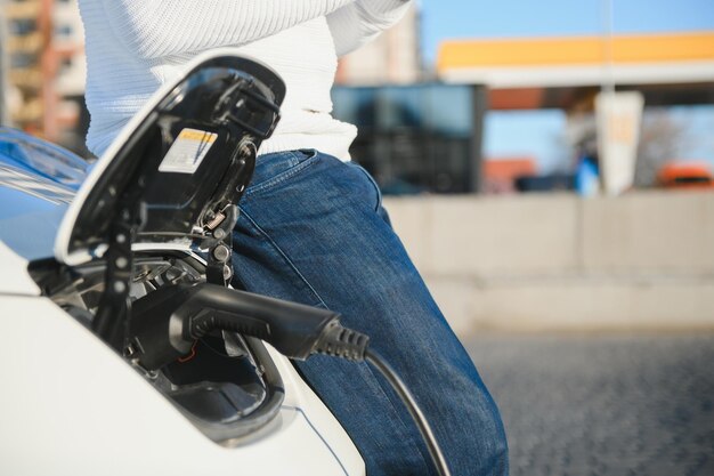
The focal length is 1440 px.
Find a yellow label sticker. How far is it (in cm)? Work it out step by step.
Position in the image: (187, 151)
Edges: (160, 171), (212, 132)
Size in pixels = sqrt((212 - 160)^2 + (171 - 132)^2) = 65 px
Physical size ≈ 6.5 cm
Depth = focal length * physical size / size in pixels = 1440 * 6.5 / 65 = 144.0 cm
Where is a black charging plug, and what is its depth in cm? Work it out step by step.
Position in the image: (232, 313)
Edges: (131, 320), (366, 336)
Size in pixels = sqrt((366 - 131)^2 + (336 - 320)^2) = 236 px
Physical size ≈ 23.8 cm
Depth = focal length * physical size / size in pixels = 1440 * 23.8 / 236 = 145.2 cm
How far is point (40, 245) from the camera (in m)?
1.381
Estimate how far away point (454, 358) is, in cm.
160.6
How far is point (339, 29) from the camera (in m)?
1.946
